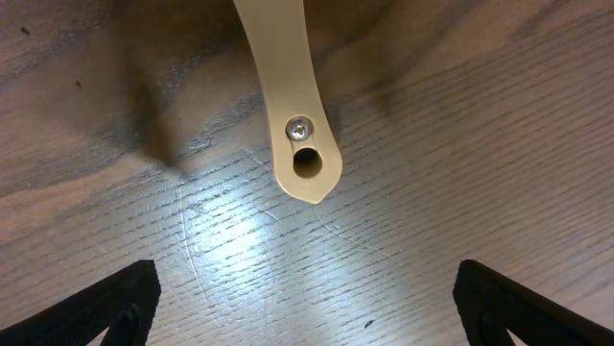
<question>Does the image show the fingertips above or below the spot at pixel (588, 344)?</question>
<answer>In the image, the fingertips are above the spot at pixel (588, 344).</answer>
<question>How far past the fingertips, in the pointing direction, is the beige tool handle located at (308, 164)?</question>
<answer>Looks like 33 millimeters.</answer>
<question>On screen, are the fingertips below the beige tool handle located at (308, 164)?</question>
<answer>Yes.</answer>
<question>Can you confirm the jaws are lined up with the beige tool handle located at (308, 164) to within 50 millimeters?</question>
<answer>yes</answer>
